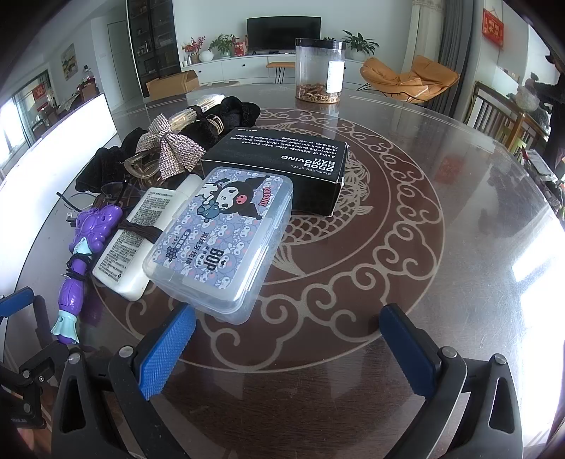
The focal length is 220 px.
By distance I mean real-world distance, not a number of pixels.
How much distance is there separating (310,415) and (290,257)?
0.097 metres

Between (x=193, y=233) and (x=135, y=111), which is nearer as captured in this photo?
(x=193, y=233)

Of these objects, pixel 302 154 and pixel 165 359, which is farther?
pixel 302 154

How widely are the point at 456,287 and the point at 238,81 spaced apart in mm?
2945

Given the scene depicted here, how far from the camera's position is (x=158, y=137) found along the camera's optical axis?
0.484 feet

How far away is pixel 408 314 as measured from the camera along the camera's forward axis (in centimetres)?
11.7

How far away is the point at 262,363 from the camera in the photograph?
10.2 centimetres

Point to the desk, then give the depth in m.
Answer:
(459,197), 0.187 m

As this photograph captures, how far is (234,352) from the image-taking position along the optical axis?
105 millimetres

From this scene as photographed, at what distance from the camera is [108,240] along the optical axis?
141mm

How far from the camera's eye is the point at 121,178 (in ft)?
0.556

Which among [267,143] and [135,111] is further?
[135,111]

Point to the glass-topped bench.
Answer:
(406, 226)

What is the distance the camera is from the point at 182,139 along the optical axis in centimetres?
15.1

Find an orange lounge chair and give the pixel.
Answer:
(411, 78)

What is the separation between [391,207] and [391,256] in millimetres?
52

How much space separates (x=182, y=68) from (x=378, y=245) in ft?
10.834

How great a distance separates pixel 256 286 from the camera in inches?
4.61

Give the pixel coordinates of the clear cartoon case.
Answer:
(226, 239)

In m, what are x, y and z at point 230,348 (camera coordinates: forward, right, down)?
(0.106, -0.031, 0.059)

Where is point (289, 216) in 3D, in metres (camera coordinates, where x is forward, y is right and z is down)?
(0.152, 0.001, -0.017)
